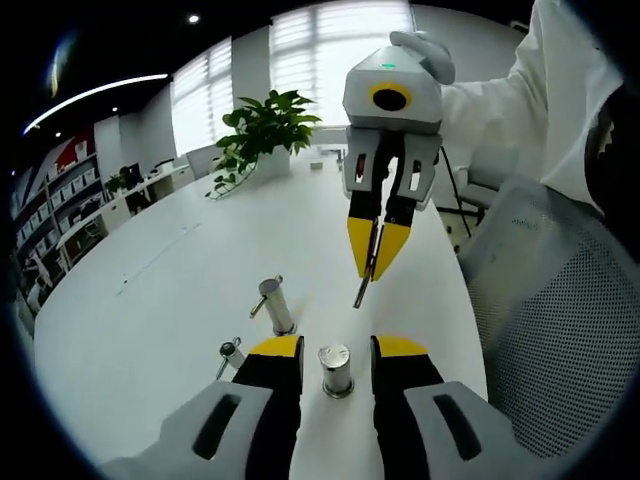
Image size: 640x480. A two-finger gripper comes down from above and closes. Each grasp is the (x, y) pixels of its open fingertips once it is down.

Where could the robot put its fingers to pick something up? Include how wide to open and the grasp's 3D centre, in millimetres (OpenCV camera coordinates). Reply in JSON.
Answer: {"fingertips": [[308, 363], [365, 380]], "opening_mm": 44, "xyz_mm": [2, 94, 135]}

